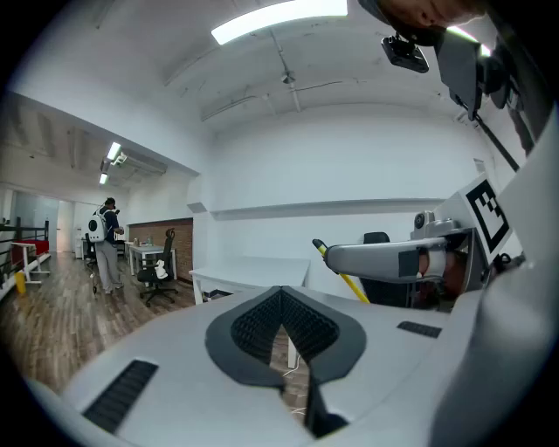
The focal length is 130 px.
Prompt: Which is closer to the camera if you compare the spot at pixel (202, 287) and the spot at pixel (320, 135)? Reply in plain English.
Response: Comparing how far the spot at pixel (202, 287) and the spot at pixel (320, 135) are from the camera, the nearer is the spot at pixel (320, 135).

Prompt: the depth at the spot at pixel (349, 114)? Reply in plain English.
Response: The camera is separated from the spot at pixel (349, 114) by 1.45 meters.

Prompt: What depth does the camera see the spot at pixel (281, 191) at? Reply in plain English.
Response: The distance between the lens and the spot at pixel (281, 191) is 1.67 meters.

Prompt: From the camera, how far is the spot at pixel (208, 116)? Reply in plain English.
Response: The range from the camera to the spot at pixel (208, 116) is 1.72 meters.

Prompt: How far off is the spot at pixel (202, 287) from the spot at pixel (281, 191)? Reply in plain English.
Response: In the real scene, the spot at pixel (281, 191) and the spot at pixel (202, 287) are separated by 2.06 meters, point to point.

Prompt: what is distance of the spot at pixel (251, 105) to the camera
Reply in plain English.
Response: The spot at pixel (251, 105) is at a depth of 1.62 meters.

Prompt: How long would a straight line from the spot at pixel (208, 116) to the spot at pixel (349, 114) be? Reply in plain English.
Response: The Euclidean distance from the spot at pixel (208, 116) to the spot at pixel (349, 114) measures 2.27 meters.

